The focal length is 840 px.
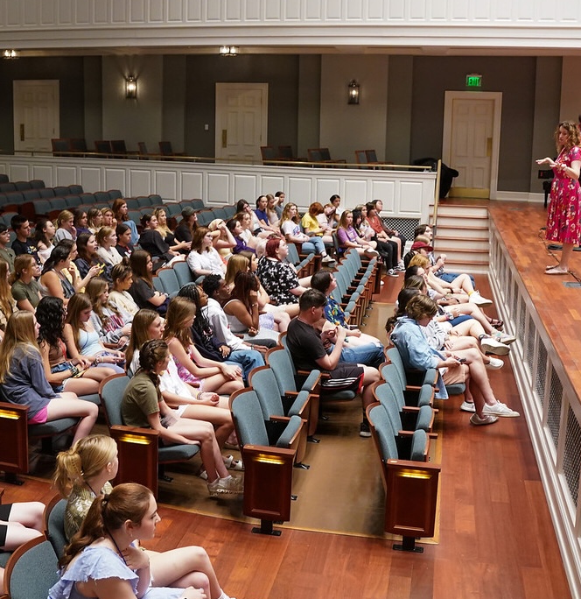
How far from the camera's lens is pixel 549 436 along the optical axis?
5279 mm

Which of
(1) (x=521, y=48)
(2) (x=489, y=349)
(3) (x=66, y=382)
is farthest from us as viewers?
(1) (x=521, y=48)

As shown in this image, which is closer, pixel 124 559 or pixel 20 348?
pixel 124 559

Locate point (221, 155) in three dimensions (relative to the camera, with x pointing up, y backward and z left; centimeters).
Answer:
(319, -1856, 152)

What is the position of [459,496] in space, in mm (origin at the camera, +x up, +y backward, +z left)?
(-1145, -4853, -982)

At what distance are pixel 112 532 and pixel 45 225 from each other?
5853 mm

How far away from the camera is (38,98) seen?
64.7 ft

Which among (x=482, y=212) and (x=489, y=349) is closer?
(x=489, y=349)

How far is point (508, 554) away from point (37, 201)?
9.85 m

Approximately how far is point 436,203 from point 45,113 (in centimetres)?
1022

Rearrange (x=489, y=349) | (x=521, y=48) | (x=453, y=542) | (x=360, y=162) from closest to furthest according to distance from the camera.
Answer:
(x=453, y=542) → (x=489, y=349) → (x=521, y=48) → (x=360, y=162)

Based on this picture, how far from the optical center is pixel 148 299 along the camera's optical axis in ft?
22.0

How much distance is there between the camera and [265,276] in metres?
7.84

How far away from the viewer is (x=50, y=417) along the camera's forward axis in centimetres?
467

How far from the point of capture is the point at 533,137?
1674cm

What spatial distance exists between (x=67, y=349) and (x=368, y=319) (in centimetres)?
456

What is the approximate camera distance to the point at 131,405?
14.4ft

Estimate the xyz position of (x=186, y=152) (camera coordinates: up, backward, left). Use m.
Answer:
(3.28, -18.79, 2.32)

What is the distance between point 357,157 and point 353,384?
36.5 feet

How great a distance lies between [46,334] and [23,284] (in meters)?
1.28

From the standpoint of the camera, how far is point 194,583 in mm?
3181

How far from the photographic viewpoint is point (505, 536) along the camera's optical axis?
436cm
